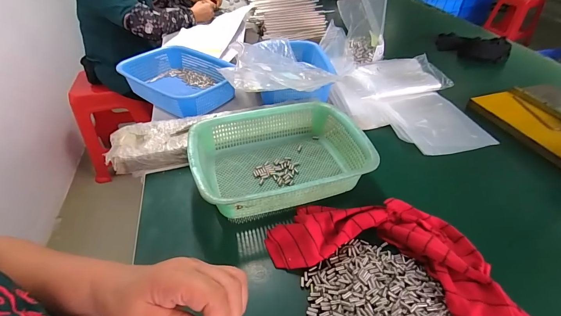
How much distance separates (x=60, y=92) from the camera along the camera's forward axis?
1577mm

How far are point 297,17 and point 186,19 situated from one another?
17.11 inches

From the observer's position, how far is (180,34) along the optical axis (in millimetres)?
1090

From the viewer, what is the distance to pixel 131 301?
0.763 ft

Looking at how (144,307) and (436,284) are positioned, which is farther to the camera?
(436,284)

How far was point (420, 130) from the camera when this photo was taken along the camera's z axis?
664 millimetres

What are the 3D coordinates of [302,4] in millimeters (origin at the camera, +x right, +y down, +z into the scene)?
(82, -578, 1105)

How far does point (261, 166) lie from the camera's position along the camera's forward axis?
22.16 inches

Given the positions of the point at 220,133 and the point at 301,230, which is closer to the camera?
the point at 301,230

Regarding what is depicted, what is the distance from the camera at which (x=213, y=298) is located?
225 mm

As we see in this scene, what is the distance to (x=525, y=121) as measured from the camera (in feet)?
2.123

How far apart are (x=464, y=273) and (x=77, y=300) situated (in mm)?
427

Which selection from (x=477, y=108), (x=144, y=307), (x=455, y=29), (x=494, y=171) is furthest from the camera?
(x=455, y=29)

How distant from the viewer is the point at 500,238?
2.130 feet

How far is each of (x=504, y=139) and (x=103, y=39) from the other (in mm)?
1305

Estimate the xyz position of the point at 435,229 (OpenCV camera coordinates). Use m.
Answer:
(0.231, 0.107, 0.439)

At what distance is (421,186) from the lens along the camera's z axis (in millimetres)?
667

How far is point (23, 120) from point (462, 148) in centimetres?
192.8

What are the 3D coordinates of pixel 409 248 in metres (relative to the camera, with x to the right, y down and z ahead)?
(0.185, 0.130, 0.422)

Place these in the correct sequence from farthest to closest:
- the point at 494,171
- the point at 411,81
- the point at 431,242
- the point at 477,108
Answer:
the point at 411,81, the point at 477,108, the point at 494,171, the point at 431,242

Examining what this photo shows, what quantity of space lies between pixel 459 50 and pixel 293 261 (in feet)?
3.076

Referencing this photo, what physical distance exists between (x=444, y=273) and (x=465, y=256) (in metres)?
0.050

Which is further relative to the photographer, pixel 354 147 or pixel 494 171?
pixel 494 171
